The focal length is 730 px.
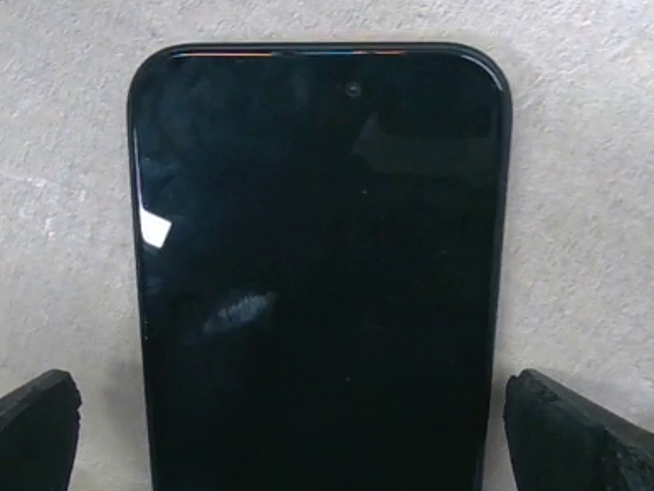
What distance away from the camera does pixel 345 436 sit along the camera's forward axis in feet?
0.49

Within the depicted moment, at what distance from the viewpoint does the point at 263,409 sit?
5.90 inches

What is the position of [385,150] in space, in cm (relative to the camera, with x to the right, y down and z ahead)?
(1.0, -1.7, 13.6)

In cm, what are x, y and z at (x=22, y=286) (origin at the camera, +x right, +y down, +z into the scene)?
(-6.7, 0.9, 15.8)

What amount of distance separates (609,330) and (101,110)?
112mm

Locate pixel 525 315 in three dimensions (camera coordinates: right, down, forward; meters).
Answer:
(0.040, 0.014, 0.149)

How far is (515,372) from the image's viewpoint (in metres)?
0.15

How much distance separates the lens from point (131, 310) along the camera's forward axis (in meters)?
0.16

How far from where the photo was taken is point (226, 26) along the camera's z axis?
0.14 m

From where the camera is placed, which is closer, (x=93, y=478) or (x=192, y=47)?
(x=192, y=47)

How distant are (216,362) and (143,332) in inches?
0.64

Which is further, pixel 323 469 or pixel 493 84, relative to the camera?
pixel 323 469

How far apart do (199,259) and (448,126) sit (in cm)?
5.3

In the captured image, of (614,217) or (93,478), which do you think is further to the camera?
(93,478)

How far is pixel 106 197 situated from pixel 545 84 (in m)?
0.09

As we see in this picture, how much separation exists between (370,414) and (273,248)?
40 millimetres

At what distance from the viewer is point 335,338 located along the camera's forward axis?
0.477ft

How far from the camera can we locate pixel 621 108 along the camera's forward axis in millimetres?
140

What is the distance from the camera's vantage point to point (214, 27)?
0.14 m

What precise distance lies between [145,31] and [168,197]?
33 millimetres

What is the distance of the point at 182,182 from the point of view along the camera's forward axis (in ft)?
0.46
